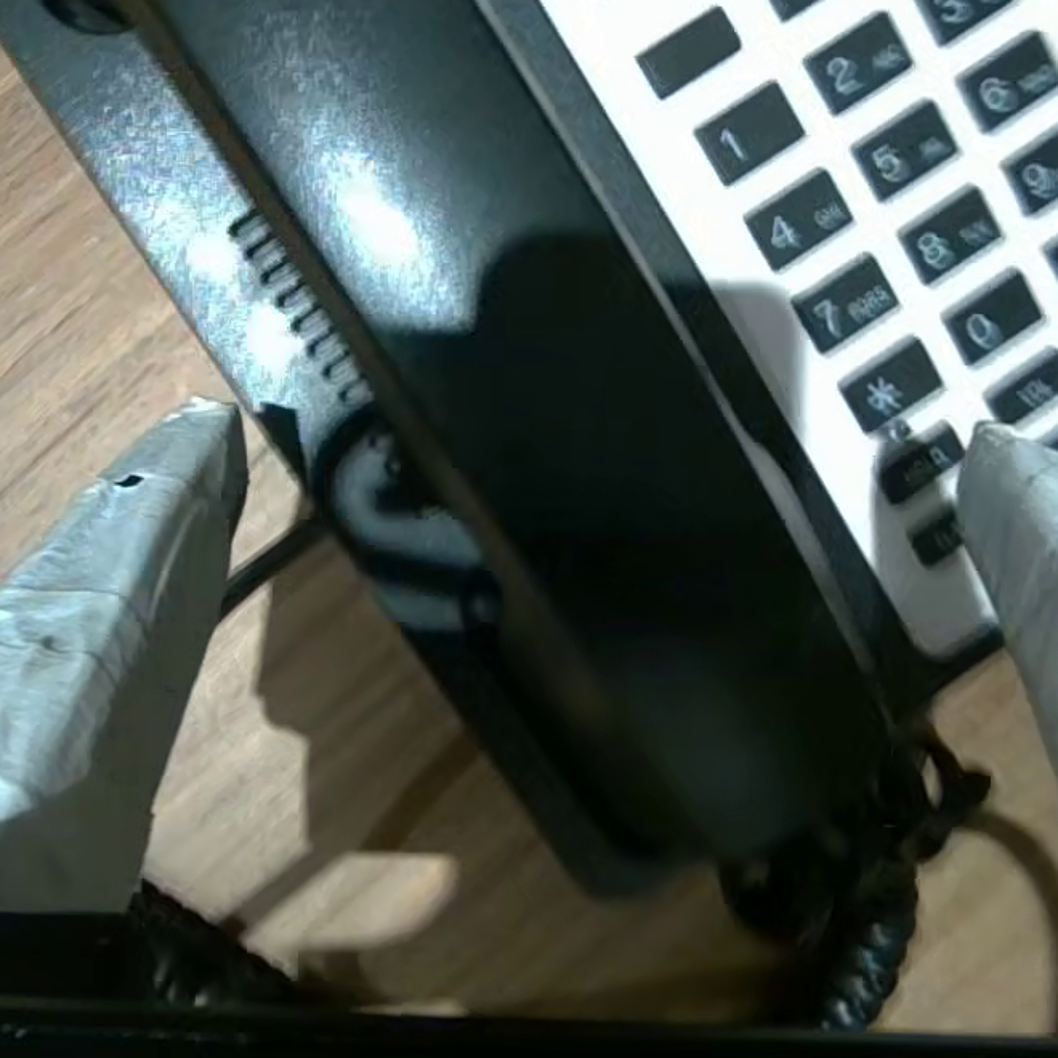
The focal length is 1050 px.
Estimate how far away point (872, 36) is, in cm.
14.8
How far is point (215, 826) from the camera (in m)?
0.20
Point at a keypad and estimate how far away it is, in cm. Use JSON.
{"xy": [912, 146], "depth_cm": 15.2}
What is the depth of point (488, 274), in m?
0.12
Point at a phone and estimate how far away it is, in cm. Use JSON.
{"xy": [656, 202], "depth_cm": 15.2}
